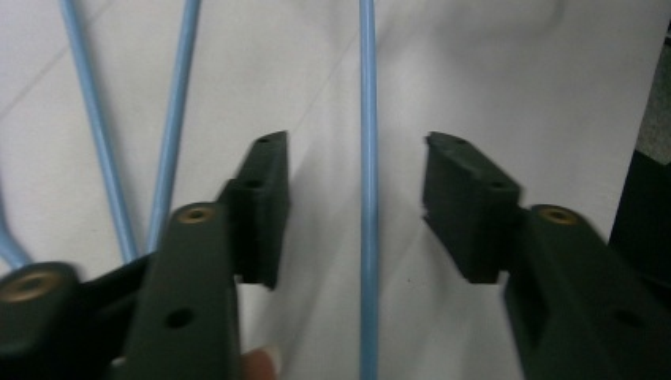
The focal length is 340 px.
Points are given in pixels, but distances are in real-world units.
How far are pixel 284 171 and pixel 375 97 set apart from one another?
51mm

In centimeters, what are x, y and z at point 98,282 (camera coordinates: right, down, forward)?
(-4.2, 1.7, 6.1)

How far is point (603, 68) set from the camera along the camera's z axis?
12.8cm

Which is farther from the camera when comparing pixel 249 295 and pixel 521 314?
pixel 249 295

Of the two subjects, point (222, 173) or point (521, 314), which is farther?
point (222, 173)

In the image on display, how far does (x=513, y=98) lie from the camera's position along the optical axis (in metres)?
0.123

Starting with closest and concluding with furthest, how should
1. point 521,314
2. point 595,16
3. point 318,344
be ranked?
1. point 521,314
2. point 318,344
3. point 595,16

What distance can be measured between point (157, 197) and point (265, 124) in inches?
1.64

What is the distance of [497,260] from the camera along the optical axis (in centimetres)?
7.2

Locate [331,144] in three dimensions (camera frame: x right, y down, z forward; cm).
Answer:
(-0.1, -1.5, 11.6)

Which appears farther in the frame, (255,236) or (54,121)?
(54,121)

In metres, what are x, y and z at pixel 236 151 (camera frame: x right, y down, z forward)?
(-0.032, -0.013, 0.114)

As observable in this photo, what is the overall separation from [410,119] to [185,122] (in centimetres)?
7.8

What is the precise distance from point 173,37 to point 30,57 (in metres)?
0.050

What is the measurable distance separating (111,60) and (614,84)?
7.30 inches

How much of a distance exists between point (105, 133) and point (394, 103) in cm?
9.9

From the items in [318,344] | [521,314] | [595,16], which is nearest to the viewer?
[521,314]

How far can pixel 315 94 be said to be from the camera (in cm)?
12.2

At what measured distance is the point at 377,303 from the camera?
0.101 meters

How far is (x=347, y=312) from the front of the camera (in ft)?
0.327

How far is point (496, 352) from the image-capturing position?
0.097m

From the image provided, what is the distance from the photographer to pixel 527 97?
0.123m

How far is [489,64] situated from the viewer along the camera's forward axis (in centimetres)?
12.7
